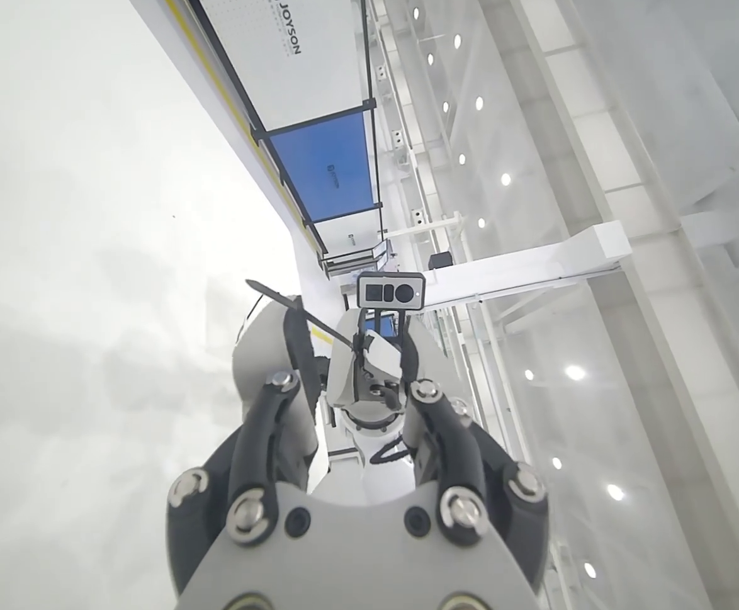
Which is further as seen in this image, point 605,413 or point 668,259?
point 605,413

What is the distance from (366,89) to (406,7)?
179.77 inches

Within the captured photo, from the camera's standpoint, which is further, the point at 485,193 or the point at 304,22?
the point at 485,193

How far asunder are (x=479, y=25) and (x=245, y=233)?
17.589ft

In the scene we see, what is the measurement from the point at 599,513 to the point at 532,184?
3.940 m

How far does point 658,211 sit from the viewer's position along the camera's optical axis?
8.626 ft

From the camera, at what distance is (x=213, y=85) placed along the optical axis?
6.000ft

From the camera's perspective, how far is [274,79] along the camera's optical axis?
6.674 feet

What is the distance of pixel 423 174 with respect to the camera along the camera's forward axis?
17.438 ft

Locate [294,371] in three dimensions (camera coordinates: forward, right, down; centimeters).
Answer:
(10.0, -2.7, 2.4)

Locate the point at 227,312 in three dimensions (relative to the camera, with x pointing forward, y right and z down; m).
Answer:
(0.359, -0.184, 0.010)

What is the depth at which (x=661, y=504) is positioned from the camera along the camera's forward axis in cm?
247.6

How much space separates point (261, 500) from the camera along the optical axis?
0.059 meters

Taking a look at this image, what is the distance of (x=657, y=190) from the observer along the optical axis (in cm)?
259.1

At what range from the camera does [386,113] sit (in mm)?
5036

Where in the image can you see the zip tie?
(321, 321)

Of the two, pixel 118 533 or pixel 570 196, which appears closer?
pixel 118 533

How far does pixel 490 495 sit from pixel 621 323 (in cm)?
372.6
